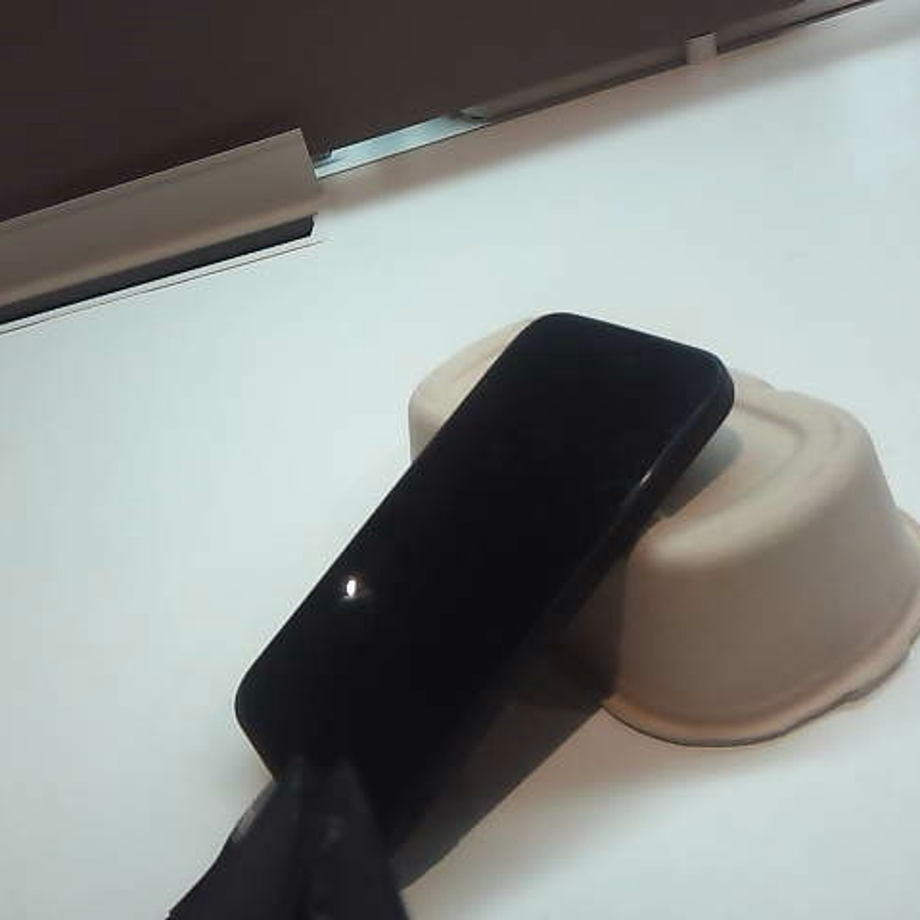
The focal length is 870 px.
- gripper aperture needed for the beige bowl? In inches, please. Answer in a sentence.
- It's about 2.9 in across.
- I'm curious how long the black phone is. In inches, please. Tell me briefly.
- About 5.9 in, I think.
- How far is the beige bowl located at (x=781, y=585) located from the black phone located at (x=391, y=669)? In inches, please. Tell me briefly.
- About 4.0 in apart.
